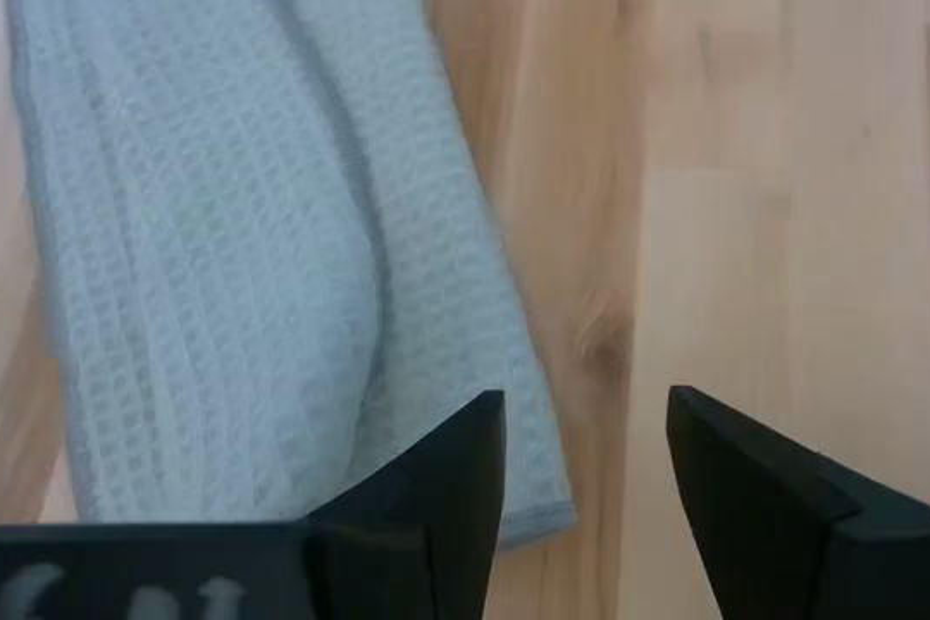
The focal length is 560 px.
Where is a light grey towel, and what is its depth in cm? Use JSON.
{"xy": [288, 312], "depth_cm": 16.7}
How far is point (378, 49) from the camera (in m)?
0.194
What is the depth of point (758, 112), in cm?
18.0
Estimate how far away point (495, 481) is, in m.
0.089
